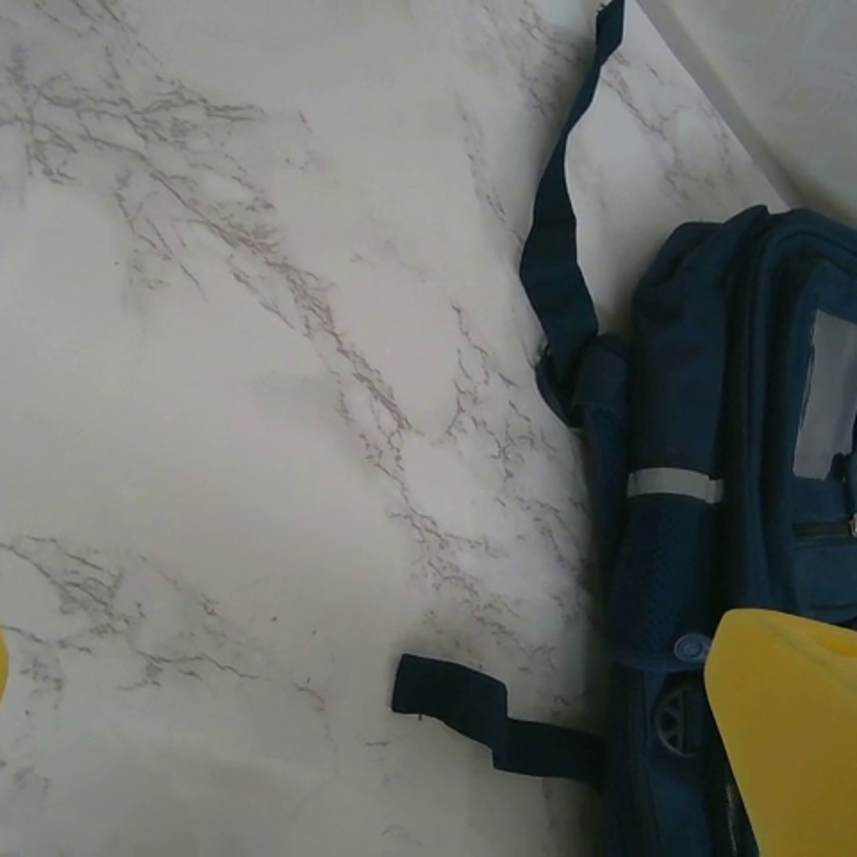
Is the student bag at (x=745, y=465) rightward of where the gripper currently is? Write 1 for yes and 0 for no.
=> 1
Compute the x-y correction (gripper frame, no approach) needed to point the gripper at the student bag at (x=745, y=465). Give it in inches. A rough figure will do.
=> Right: 6 inches, then down: 3 inches.
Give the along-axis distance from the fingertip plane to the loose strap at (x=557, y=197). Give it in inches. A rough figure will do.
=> 9 inches.
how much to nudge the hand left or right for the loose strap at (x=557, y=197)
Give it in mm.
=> Right: 83 millimeters.
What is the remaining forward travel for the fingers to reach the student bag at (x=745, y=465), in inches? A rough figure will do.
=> 7 inches.
